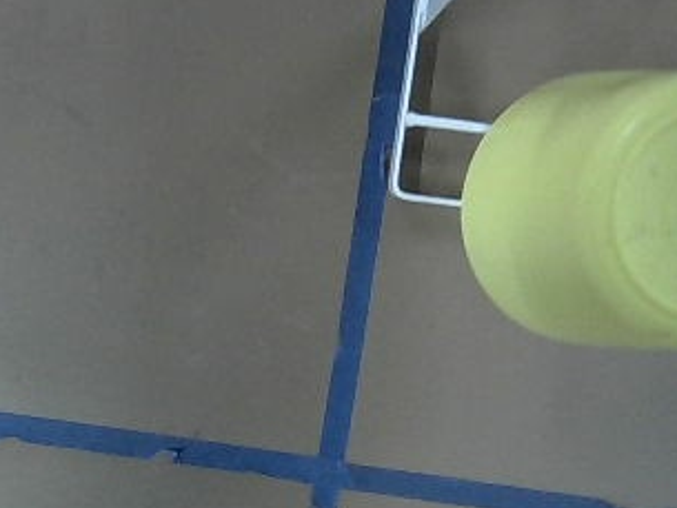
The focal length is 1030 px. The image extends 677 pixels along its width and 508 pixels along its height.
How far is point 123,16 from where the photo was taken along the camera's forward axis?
36.2 centimetres

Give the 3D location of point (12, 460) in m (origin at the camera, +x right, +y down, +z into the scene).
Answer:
(-0.119, 0.075, 0.368)

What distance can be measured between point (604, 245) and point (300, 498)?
196 millimetres

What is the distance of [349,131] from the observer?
369 millimetres

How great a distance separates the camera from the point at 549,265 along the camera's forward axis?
0.238 metres

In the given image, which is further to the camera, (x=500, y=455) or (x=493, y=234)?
(x=500, y=455)

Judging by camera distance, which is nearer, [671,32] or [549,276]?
[549,276]

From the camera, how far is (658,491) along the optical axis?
1.252 ft

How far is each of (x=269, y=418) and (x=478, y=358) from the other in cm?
7.9

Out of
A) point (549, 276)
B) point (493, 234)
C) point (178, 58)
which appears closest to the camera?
point (549, 276)

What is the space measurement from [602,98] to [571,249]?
36 mm

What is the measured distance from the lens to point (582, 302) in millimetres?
230

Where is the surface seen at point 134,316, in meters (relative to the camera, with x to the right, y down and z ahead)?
(-0.073, 0.022, 0.368)

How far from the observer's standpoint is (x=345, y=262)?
0.371m

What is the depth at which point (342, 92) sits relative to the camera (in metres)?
0.368

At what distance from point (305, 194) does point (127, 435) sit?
0.109 m

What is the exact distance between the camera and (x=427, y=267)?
0.373 meters

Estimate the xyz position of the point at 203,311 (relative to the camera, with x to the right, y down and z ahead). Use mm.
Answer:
(-49, 21, 369)

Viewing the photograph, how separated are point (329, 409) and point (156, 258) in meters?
0.083

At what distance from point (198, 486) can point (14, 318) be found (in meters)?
0.091

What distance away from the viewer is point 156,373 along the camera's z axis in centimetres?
36.9

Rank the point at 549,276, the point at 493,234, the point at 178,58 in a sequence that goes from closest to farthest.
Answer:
the point at 549,276, the point at 493,234, the point at 178,58

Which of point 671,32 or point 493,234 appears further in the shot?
point 671,32
